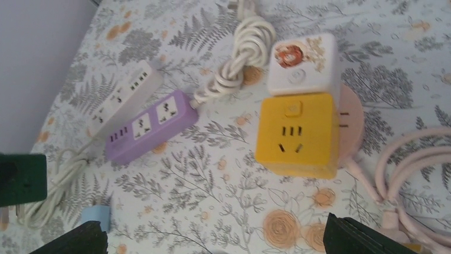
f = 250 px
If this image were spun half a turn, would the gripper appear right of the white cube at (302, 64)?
yes
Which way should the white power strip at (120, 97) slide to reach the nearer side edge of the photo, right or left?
left
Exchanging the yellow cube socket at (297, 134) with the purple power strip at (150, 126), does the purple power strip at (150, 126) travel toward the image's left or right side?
right
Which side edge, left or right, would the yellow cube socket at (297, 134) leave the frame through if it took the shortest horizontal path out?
right
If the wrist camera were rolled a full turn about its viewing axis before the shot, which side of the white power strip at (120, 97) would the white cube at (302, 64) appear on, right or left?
right
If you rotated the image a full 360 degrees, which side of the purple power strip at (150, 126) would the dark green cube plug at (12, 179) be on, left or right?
left
